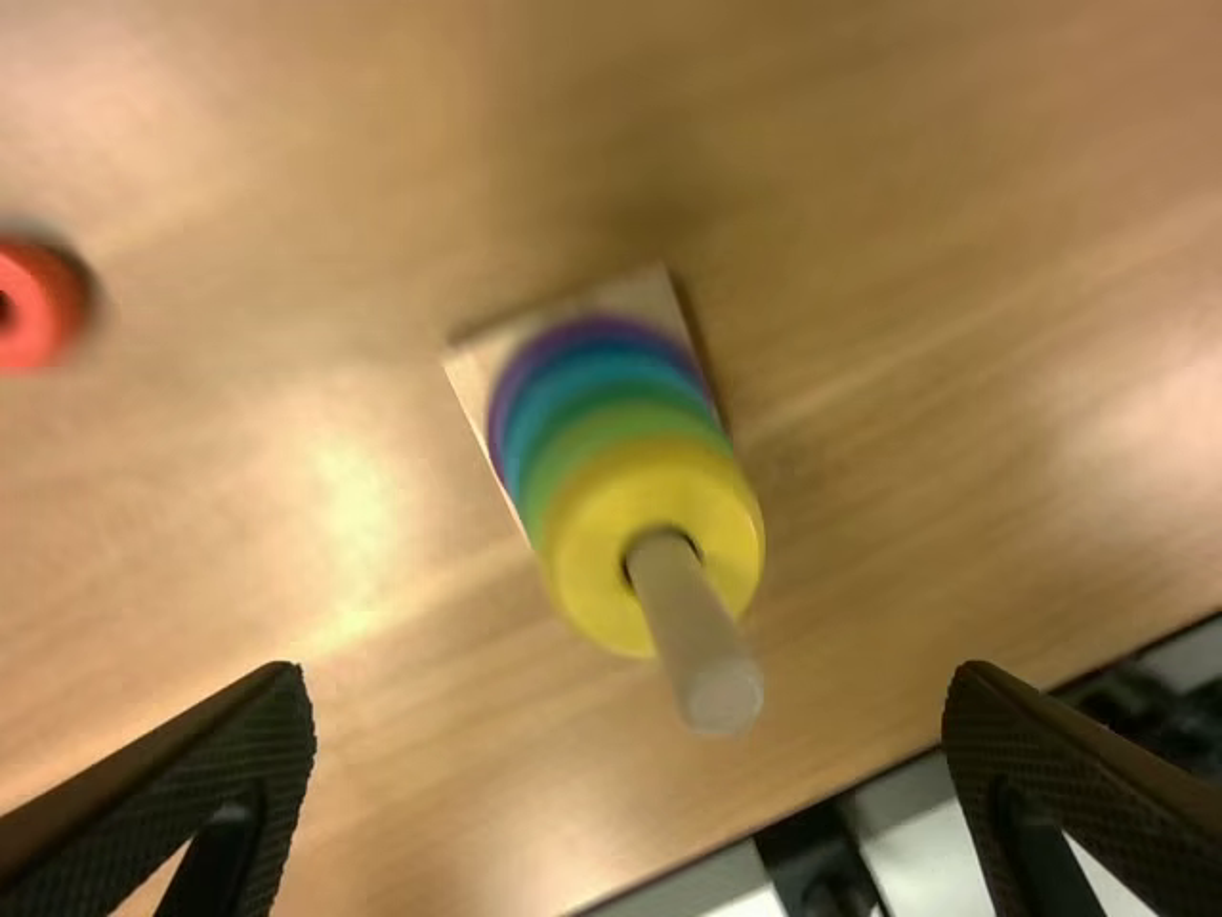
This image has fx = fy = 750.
The peg — depth? Use millimetres.
Answer:
117
i wonder if the peg is wider than 30 millimeters
Reply YES or NO.
Answer:
NO
